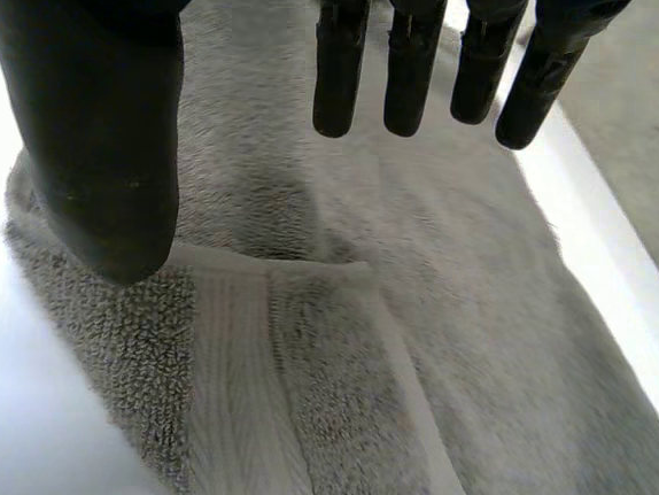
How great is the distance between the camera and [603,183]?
2.306 feet

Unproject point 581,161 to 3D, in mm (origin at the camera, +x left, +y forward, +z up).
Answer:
(-397, 700, 136)

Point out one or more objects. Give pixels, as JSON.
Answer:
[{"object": "towel", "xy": [435, 316]}]

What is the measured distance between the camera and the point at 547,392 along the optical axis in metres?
0.271

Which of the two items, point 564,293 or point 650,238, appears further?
point 650,238

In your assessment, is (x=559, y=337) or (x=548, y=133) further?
(x=548, y=133)

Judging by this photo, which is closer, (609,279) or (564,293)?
(564,293)

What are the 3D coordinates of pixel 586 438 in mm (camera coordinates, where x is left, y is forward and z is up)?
(-148, 258, -110)

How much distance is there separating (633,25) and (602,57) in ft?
0.203

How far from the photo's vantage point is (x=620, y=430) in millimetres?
263

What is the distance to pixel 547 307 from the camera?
319 mm

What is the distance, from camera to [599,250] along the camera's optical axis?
21.93 inches

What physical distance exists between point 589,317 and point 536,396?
97mm

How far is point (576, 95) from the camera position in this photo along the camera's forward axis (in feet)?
2.612

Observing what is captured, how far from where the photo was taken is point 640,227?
0.656 m

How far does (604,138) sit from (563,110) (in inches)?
4.08

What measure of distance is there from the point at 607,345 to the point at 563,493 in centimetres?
11.9

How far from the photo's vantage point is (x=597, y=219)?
23.89 inches
